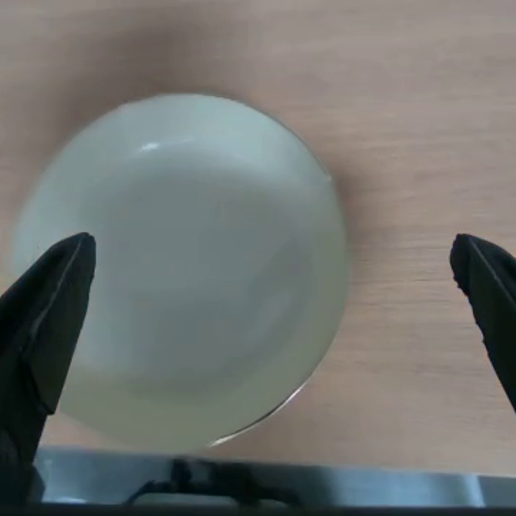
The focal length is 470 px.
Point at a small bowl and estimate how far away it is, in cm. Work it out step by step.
Position in the image: (187, 265)
Edges: (128, 103), (244, 428)
Span in pixels = √((244 − 128)² + (428 − 103)²) = 345 px
True span ≈ 16.6 cm
Depth = focal length × true span / span in pixels = 470 × 16.6 / 345 = 22.6 cm
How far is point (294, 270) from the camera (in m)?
0.209
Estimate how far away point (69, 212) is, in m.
0.236
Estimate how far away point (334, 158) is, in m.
0.220
